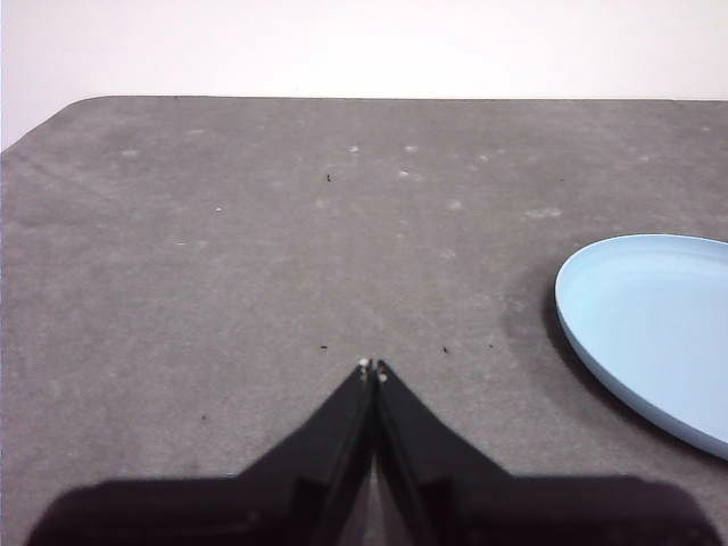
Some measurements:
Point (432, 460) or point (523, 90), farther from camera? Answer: point (523, 90)
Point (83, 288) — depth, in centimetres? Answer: about 34.9 centimeters
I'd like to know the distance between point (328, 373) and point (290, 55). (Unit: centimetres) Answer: about 55.3 centimeters
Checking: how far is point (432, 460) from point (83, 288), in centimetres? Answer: about 33.6 centimeters
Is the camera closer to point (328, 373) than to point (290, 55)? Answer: yes
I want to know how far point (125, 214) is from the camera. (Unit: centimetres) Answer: about 43.4 centimeters
